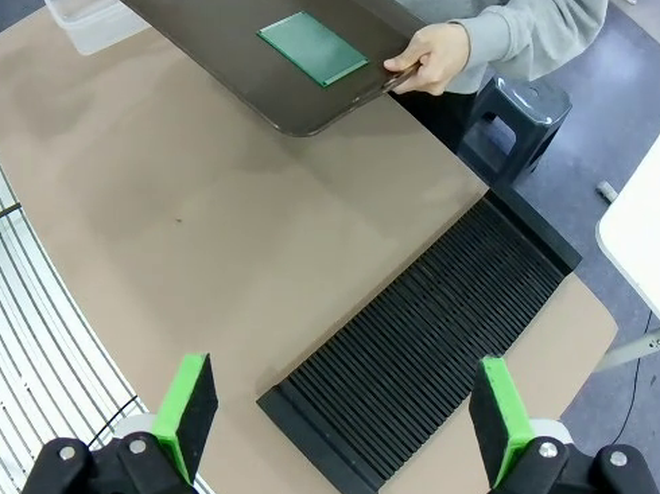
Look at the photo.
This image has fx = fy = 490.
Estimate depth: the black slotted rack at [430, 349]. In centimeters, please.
62.0
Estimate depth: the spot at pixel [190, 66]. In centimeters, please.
77.9
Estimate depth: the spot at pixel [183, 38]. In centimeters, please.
57.2
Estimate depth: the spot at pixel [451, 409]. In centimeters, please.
59.0
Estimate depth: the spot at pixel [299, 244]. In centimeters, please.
67.5
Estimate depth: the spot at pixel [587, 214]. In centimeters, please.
178.4
